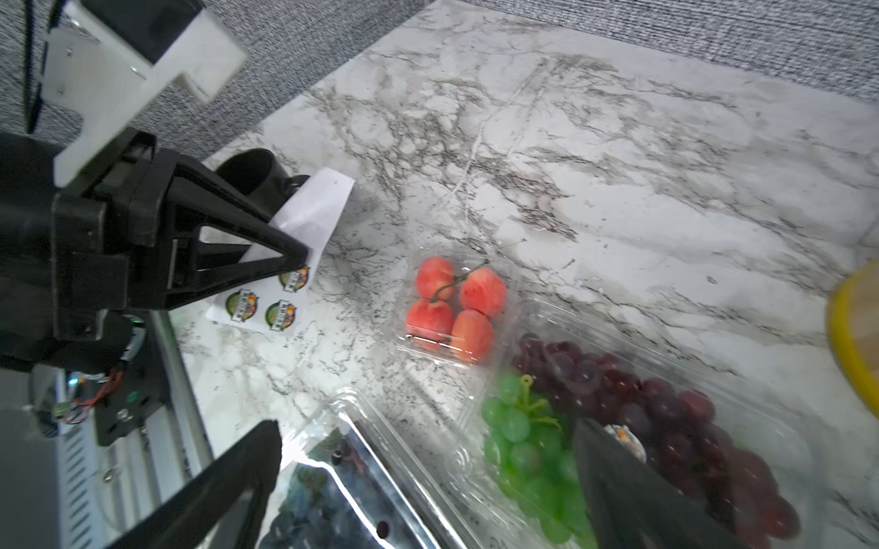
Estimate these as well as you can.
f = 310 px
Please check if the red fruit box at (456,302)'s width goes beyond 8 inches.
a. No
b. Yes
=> a. No
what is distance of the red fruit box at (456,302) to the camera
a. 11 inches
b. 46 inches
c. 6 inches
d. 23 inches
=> a. 11 inches
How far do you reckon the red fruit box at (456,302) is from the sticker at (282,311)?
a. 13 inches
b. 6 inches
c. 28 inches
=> b. 6 inches
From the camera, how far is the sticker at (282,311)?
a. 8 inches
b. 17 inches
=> a. 8 inches
